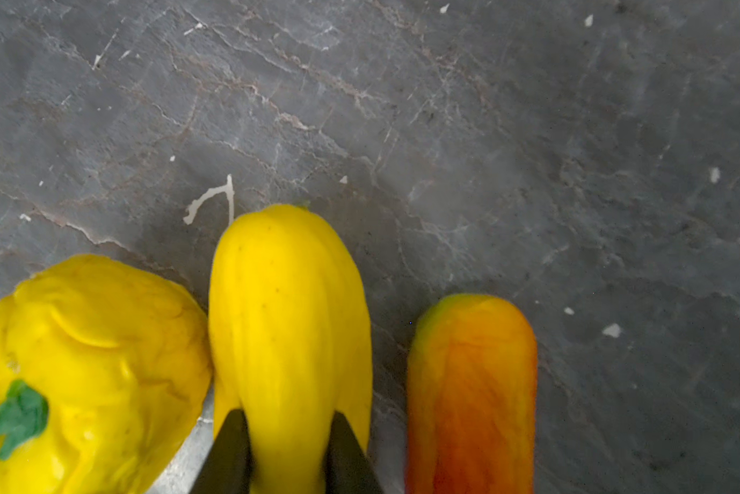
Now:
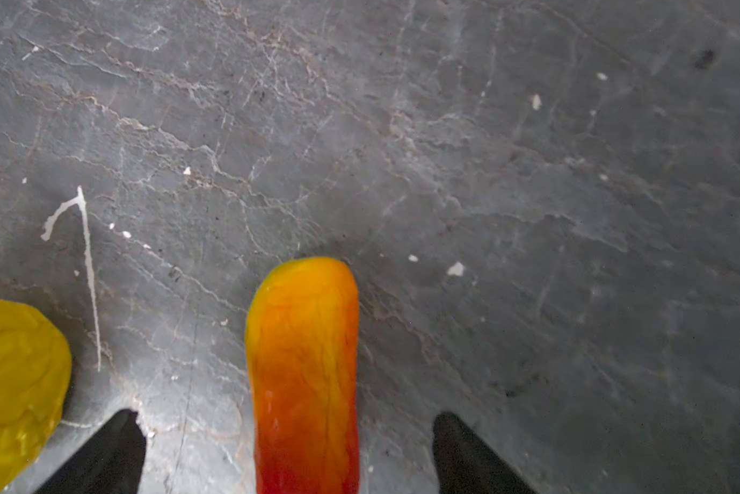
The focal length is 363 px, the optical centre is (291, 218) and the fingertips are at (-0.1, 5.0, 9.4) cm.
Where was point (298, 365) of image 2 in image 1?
[489, 409]
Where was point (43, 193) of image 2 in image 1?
[190, 175]
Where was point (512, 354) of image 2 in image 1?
[661, 427]
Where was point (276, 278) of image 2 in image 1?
[457, 311]
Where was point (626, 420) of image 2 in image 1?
out of view
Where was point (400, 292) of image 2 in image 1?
[552, 343]
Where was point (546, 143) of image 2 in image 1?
[721, 218]
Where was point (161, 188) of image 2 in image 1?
[315, 192]
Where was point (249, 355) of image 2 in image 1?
[427, 387]
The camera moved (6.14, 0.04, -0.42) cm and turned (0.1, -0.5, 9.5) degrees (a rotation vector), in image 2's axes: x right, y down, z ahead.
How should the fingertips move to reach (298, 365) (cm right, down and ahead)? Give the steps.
Same point in image 1: (489, 409)
Lens distortion: small
Without the rotation = (489, 409) rotated by (-0.1, 0.5, -9.5) degrees = (522, 375)
Shift in x = 522 - 298 = 224 px
Pixels from centre = 522 - 291 = 231 px
Depth = (focal length * move right - pixels from centre * move ahead) / shift = (363 * 6.14 - 231 * (-0.42)) / 224 = (2228.82 - (-97.02)) / 224 = 2325.84 / 224 = 10.4 cm
Right of the camera: about 0.2 cm
Down from the camera: about 4.0 cm
Offset = (right, down, depth) - fingertips = (0.2, 4.0, 10.4) - (-0.1, 5.0, 9.4) = (0.3, -1.0, 1.0) cm
Between the fingers? maybe
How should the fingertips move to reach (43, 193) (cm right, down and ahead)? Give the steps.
Same point in image 1: (190, 175)
Lens distortion: small
Without the rotation = (190, 175) rotated by (-0.1, 0.5, -9.5) degrees = (188, 193)
Shift in x = 188 - 43 = 145 px
Pixels from centre = 188 - 291 = -103 px
Depth = (focal length * move right - pixels from centre * move ahead) / shift = (363 * 6.14 - (-103) * (-0.42)) / 145 = (2228.82 - 43.26) / 145 = 2185.56 / 145 = 15.1 cm
Right of the camera = (x - centre x) * depth / focal length = (43 - 291) * 15.1 / 363 = -10.3 cm
Down from the camera = (y - centre y) * depth / focal length = (193 - 218) * 15.1 / 363 = -1.0 cm
Offset = (right, down, depth) - fingertips = (-10.3, -1.0, 15.1) - (-0.1, 5.0, 9.4) = (-10.2, -6.0, 5.7) cm
Between the fingers? no
